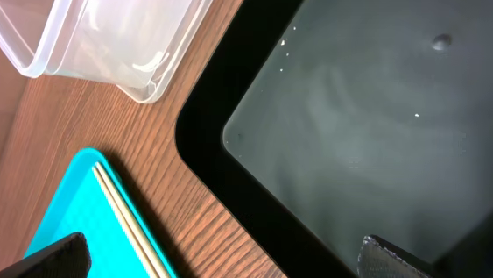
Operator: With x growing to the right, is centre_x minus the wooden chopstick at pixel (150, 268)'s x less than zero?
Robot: no
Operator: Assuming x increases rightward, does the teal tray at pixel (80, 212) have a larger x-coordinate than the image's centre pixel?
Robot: no
